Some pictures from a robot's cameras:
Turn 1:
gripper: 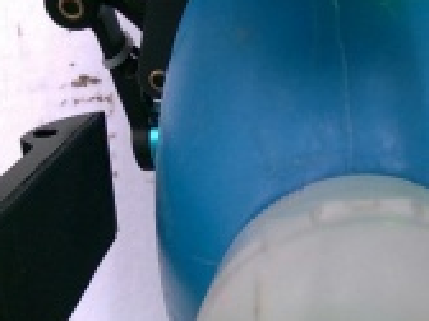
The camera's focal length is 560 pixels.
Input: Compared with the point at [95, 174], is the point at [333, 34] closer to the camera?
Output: yes
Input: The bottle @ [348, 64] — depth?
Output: roughly 7.4 cm
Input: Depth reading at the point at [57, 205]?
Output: roughly 8.8 cm
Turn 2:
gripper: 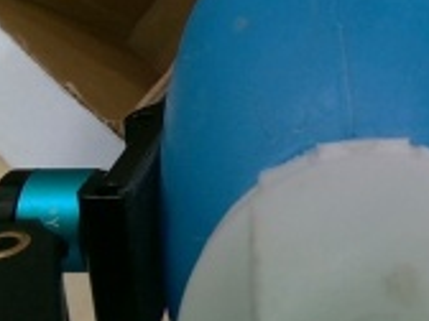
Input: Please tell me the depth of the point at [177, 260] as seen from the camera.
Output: roughly 8.7 cm
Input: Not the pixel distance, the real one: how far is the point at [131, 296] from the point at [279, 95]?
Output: roughly 3.8 cm
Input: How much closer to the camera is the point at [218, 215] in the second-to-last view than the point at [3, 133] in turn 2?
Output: 33.4 cm
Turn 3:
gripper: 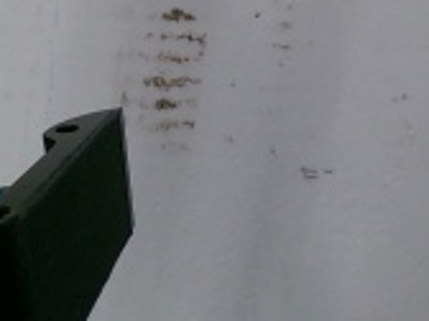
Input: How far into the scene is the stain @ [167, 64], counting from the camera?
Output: roughly 28.4 cm
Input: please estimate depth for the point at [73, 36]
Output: roughly 29.2 cm
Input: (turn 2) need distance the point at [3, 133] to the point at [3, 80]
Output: roughly 3.8 cm
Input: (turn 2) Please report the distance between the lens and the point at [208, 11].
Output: roughly 9.8 cm
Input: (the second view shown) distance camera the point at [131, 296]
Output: roughly 8.7 cm
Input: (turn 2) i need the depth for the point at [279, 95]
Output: roughly 7.9 cm
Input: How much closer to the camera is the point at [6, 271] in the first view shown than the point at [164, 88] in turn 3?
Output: 21.0 cm
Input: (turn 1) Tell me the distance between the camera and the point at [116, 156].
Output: roughly 32.7 cm
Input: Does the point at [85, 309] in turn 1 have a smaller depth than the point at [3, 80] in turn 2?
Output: yes
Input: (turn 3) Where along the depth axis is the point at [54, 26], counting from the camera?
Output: roughly 29.3 cm
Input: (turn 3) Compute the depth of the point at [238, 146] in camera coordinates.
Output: roughly 28.0 cm
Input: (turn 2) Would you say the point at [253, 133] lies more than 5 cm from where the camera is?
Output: yes
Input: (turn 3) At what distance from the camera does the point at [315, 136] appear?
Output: roughly 27.3 cm
